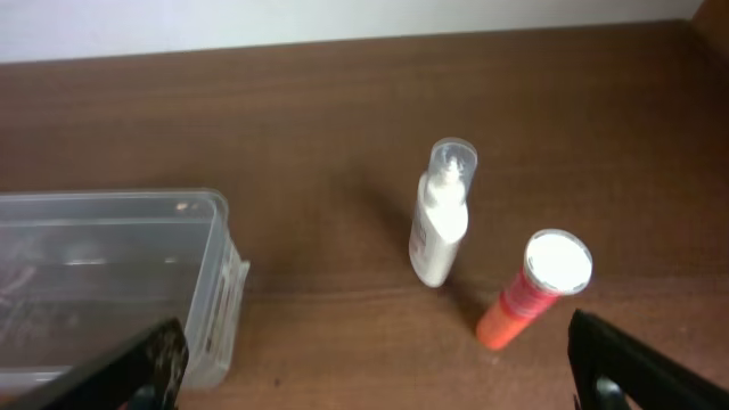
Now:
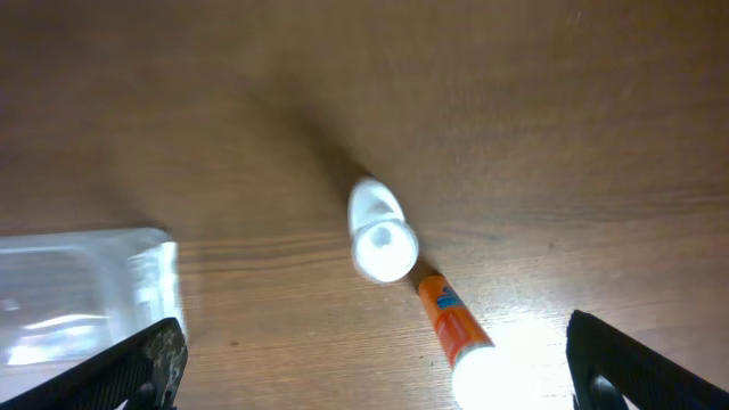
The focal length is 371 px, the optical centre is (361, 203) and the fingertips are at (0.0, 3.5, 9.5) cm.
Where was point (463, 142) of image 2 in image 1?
[495, 212]
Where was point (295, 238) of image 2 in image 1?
[356, 277]
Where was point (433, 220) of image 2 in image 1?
[479, 267]
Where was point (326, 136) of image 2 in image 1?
[391, 201]
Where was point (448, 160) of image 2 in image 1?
[487, 223]
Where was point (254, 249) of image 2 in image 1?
[317, 285]
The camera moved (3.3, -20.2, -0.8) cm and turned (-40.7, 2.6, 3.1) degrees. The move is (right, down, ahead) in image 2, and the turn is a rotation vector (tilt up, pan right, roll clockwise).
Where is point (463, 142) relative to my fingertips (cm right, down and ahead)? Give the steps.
Same point in image 1: (495, 212)
Lens distortion: small
With the camera's turn undone = (495, 212) rotated by (40.7, -2.6, -3.1) degrees = (504, -108)
Disparity in y = -108 - 142 = -250 px
Pixels from centre = -108 - 203 = -311 px
Depth = (focal length * move down - pixels from centre * move ahead) / disparity = (371 * (-20.2) - (-311) * (-0.8)) / (-250) = (-7494.2 - 248.8) / (-250) = -7743 / (-250) = 31.0 cm
Right of the camera = (x - centre x) * depth / focal length = (463 - 361) * 31.0 / 371 = 8.5 cm
Down from the camera = (y - centre y) * depth / focal length = (142 - 203) * 31.0 / 371 = -5.1 cm
From the fingertips = (right, down, depth) - fingertips = (8.5, -5.1, 31.0) - (0.0, 3.5, 9.5) = (8.5, -8.6, 21.5) cm
Would the fingertips close on that exact spot? no
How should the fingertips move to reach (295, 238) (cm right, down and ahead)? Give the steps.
Same point in image 1: (356, 277)
Lens distortion: small
With the camera's turn undone = (356, 277) rotated by (40.7, -2.6, -3.1) degrees = (333, -5)
Disparity in y = -5 - 238 = -243 px
Pixels from centre = -5 - 203 = -208 px
Depth = (focal length * move down - pixels from centre * move ahead) / disparity = (371 * (-20.2) - (-208) * (-0.8)) / (-243) = (-7494.2 - 166.4) / (-243) = -7660.6 / (-243) = 31.5 cm
Right of the camera = (x - centre x) * depth / focal length = (295 - 361) * 31.5 / 371 = -5.6 cm
Down from the camera = (y - centre y) * depth / focal length = (238 - 203) * 31.5 / 371 = 3.0 cm
From the fingertips = (right, down, depth) - fingertips = (-5.6, 3.0, 31.5) - (0.0, 3.5, 9.5) = (-5.6, -0.5, 22.0) cm
Would the fingertips close on that exact spot? no
